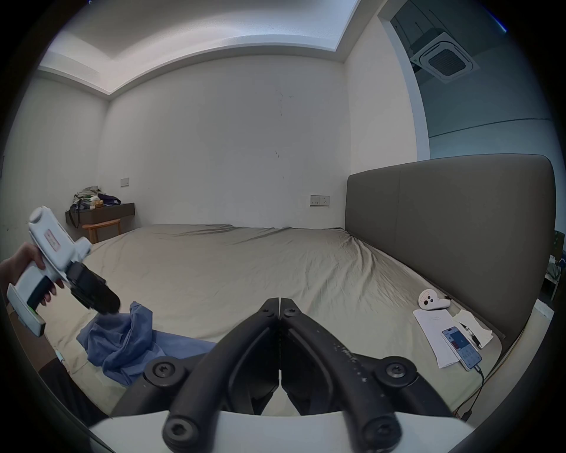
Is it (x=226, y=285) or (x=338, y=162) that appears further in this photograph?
(x=338, y=162)

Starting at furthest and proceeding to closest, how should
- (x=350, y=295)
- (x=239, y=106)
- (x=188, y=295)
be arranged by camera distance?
(x=239, y=106) > (x=350, y=295) > (x=188, y=295)

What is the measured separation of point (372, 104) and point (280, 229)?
1.277 metres

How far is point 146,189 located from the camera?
138.7 centimetres

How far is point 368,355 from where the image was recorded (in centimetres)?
25.6

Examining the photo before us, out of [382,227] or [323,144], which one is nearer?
[382,227]

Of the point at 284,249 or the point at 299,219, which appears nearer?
the point at 284,249

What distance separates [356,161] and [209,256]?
4.428 feet

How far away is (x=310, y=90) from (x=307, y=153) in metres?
0.676

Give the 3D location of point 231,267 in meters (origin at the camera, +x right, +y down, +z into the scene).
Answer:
(-0.219, 0.172, 0.679)

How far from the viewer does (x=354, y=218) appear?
126.6cm

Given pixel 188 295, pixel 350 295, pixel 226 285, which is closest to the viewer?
pixel 188 295

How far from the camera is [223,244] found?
0.965m

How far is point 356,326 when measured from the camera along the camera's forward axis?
35.2 cm

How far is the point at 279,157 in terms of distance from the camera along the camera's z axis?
139.4cm

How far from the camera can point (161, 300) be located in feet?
1.283

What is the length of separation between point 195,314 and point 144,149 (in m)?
1.926

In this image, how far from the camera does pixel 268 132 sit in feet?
4.412

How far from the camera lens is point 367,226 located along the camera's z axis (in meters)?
1.058

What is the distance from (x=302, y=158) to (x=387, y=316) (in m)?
1.353

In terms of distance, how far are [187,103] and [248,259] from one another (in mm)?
1706

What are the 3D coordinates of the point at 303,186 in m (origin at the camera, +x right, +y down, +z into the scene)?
(0.180, -0.363, 1.452)

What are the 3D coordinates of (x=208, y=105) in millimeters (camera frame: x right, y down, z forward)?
(-729, -1195, 1251)
